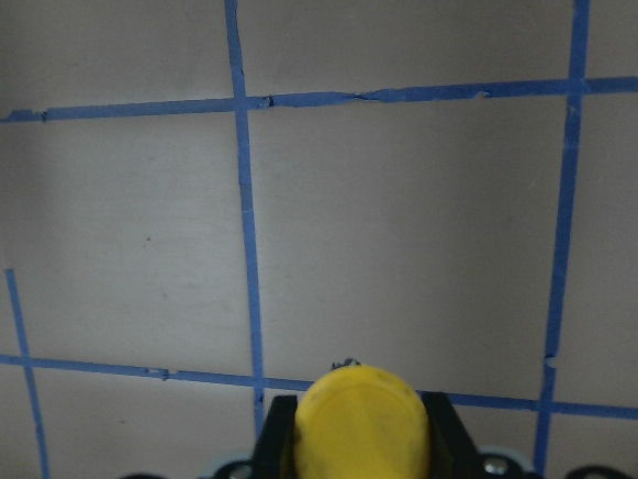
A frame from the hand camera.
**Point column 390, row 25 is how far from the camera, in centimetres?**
Looks like 35.9 centimetres.

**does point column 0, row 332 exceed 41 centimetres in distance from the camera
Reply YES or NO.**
YES

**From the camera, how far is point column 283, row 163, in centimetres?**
Depth: 40.2 centimetres.

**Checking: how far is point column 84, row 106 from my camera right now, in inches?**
Depth: 16.9 inches.

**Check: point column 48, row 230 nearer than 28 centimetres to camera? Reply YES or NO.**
NO

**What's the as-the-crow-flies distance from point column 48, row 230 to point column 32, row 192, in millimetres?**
Around 36 millimetres.

